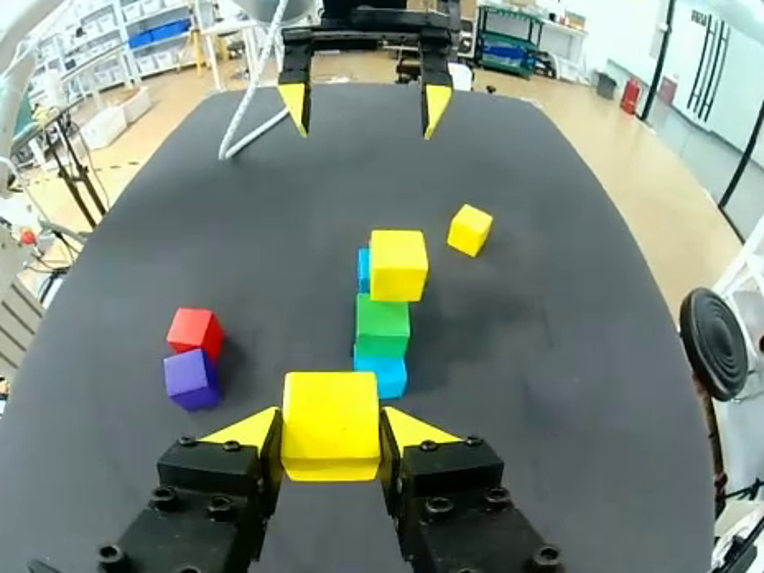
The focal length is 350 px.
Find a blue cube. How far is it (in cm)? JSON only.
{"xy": [389, 371], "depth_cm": 21.0}
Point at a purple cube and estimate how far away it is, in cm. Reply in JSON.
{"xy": [191, 379], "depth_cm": 20.7}
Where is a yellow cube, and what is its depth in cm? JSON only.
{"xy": [395, 249], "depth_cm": 19.2}
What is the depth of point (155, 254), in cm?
32.4
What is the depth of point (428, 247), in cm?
31.4
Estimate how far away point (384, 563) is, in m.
0.16
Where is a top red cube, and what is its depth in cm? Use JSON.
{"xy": [195, 330], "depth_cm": 23.1}
